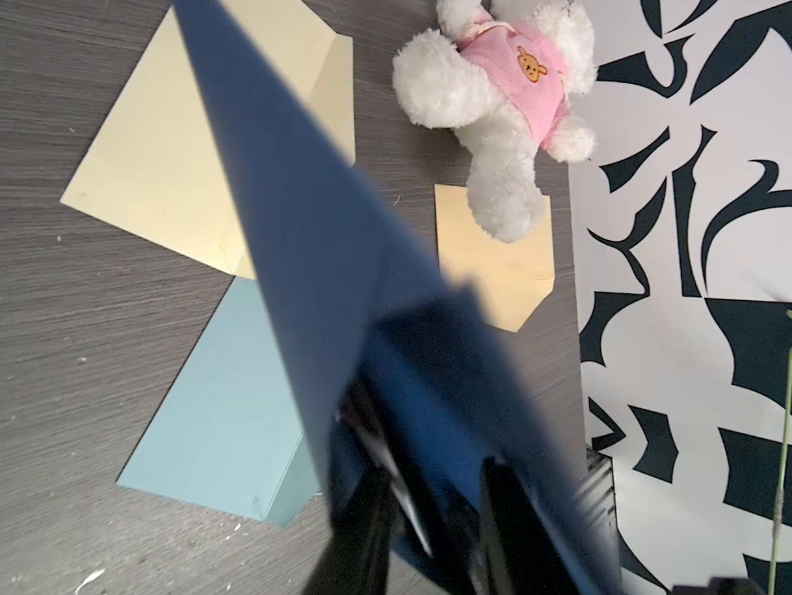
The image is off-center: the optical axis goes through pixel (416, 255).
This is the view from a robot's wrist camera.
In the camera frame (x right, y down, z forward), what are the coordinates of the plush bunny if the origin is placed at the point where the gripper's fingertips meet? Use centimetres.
(5.3, -19.6, 31.6)
